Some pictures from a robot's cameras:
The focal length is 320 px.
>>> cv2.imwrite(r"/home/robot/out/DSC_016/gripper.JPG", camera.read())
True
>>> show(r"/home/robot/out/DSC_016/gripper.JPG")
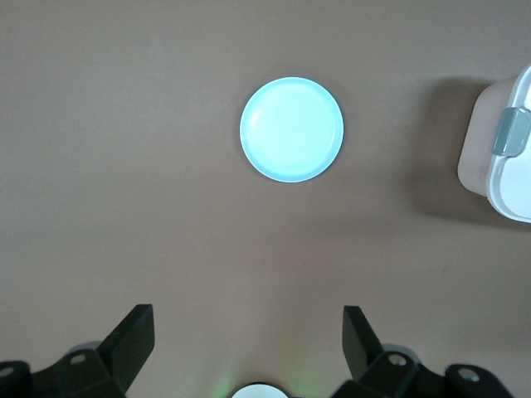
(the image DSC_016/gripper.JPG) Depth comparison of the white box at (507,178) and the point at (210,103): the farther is the point at (210,103).
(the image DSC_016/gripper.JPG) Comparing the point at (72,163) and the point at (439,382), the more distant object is the point at (72,163).
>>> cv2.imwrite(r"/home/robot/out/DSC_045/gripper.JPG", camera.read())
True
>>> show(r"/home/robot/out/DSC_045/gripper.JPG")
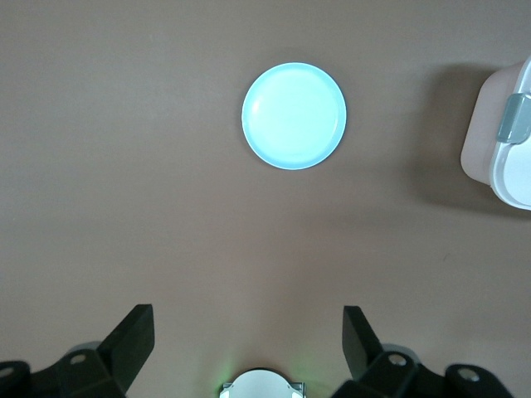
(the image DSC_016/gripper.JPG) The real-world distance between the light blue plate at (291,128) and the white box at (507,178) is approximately 13 inches.
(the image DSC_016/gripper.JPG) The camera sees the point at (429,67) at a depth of 22 inches.
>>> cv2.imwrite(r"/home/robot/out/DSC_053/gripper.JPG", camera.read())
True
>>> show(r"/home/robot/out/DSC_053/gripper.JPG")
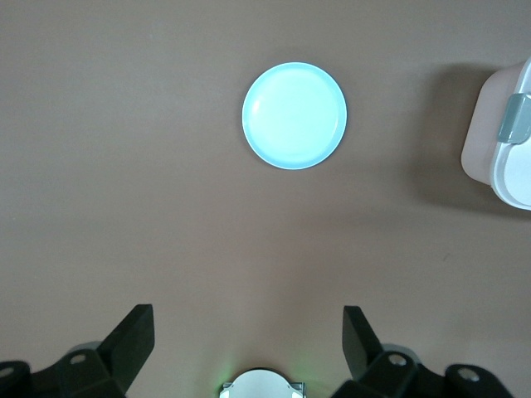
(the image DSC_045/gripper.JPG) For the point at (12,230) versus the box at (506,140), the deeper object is the point at (12,230).
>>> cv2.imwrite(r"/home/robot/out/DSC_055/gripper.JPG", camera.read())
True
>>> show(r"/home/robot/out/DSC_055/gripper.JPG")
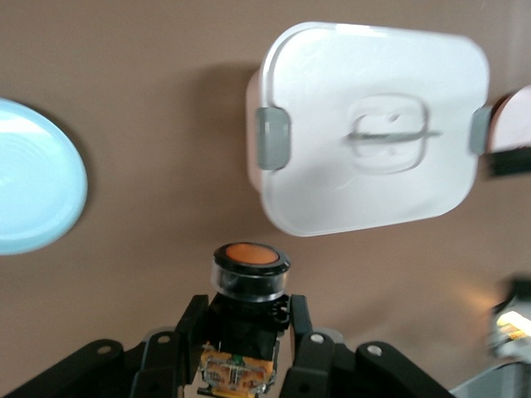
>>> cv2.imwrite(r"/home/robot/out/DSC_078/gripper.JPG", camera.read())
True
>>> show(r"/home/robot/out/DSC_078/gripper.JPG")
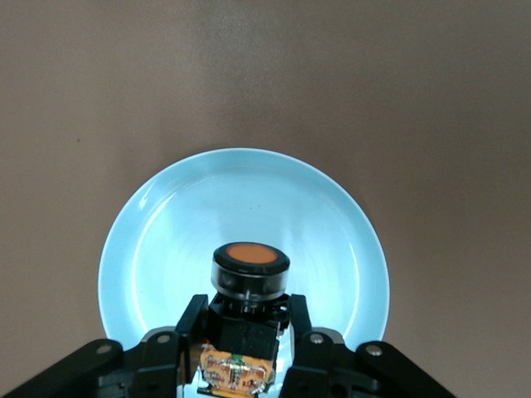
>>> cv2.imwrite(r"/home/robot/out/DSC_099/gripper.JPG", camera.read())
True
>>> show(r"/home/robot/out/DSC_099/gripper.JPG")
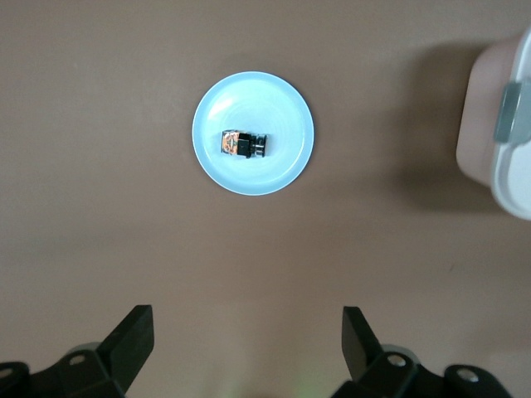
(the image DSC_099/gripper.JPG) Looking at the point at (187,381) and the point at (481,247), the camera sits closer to the point at (481,247).
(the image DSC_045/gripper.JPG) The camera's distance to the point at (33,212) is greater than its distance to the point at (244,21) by 4 inches.
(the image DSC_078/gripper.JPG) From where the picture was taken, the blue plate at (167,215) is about 8 inches away.
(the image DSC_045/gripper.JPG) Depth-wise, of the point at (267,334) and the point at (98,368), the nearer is the point at (98,368).
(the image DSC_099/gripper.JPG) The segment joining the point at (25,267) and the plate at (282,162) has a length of 20 inches.
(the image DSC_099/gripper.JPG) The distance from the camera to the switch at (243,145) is 19 inches.
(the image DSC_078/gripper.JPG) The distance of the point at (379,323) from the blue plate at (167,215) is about 6 inches.
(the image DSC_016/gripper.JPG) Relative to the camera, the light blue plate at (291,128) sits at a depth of 23 inches.
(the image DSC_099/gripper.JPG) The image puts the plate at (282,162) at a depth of 20 inches.
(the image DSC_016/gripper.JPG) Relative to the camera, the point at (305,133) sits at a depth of 23 inches.
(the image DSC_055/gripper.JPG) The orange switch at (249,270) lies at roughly 5 inches from the camera.
